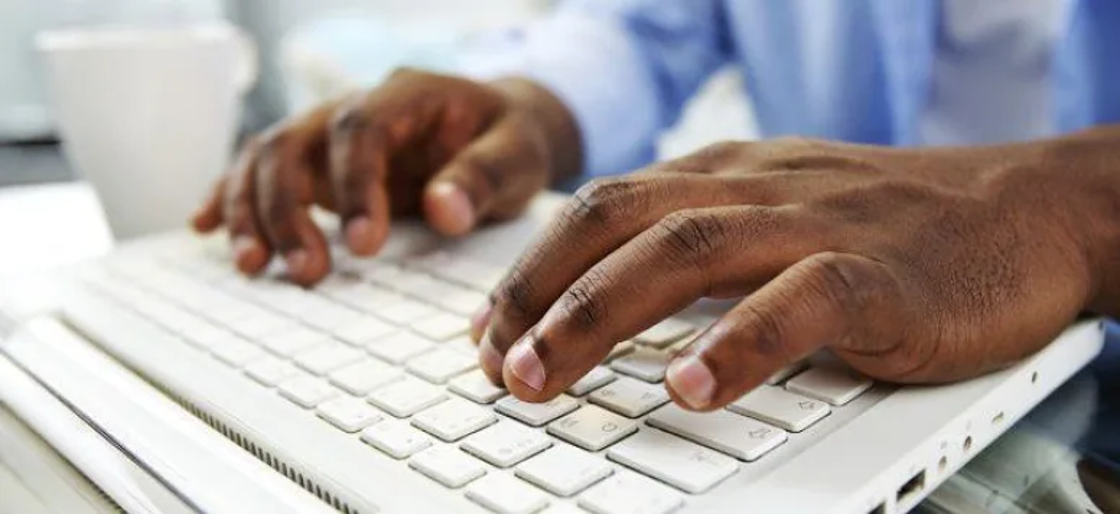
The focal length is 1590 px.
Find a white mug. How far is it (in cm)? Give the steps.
Location: (149, 114)
Edges: (146, 233), (152, 28)
Span in pixels = √((152 − 146)² + (233 − 28)²) = 205 px
True span ≈ 10.0 cm
Depth = focal length × true span ÷ span in pixels = 1590 × 10.0 ÷ 205 = 77.6 cm
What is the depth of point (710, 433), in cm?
42.1
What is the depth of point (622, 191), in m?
0.485
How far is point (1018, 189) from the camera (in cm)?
51.4
